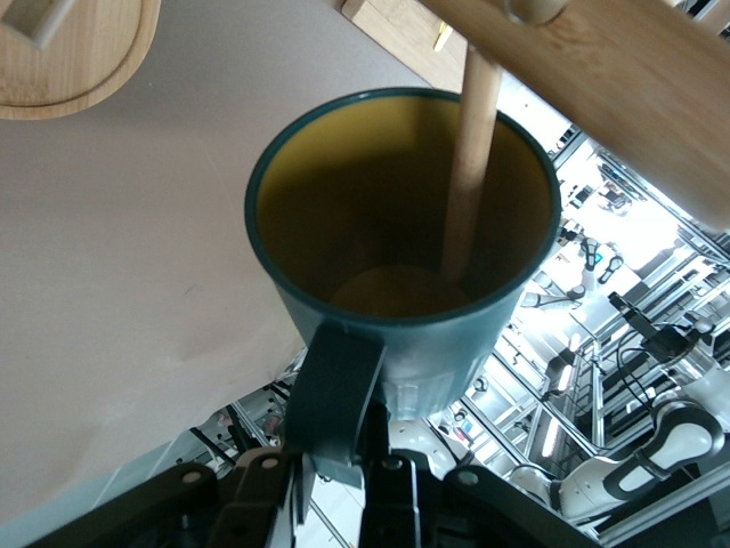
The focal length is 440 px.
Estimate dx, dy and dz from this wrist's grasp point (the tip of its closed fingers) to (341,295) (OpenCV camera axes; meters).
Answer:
(-0.002, -0.055, 0.031)

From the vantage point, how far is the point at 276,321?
0.867m

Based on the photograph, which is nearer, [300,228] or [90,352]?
[300,228]

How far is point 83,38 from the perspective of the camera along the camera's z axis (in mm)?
249

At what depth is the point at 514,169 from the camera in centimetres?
13.7

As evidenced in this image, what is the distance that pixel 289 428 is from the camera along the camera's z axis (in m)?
0.108

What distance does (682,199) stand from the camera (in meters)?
0.080

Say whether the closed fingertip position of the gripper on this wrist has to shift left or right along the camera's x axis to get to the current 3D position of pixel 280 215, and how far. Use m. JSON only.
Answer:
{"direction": "left", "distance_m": 0.019}

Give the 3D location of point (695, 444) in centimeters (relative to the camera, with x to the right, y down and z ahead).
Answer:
(62.0, 31.4, 83.2)

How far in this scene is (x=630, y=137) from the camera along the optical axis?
3.15 inches

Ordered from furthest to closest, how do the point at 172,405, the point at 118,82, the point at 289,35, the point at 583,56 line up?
1. the point at 172,405
2. the point at 289,35
3. the point at 118,82
4. the point at 583,56

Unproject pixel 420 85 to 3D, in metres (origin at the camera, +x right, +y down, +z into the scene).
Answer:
(0.068, -0.256, 0.583)

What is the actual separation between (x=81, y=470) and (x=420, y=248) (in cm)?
80.8

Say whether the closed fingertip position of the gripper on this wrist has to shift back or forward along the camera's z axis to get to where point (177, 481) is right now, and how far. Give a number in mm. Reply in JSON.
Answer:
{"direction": "back", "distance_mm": 56}

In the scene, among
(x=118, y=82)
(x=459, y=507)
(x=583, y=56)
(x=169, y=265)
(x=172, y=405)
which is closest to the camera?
(x=583, y=56)

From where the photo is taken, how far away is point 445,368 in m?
0.128

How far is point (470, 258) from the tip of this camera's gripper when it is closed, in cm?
8.6

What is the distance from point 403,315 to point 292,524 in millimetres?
89

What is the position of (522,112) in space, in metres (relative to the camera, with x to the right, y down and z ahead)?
(0.355, -0.383, 1.012)

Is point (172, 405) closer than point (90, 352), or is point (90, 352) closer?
point (90, 352)

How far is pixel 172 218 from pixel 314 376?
1.242 feet

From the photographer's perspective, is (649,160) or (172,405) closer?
(649,160)

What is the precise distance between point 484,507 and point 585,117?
0.085m

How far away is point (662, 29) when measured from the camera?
0.242ft

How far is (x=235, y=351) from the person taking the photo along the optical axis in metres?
0.829

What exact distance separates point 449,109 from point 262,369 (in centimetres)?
99.6
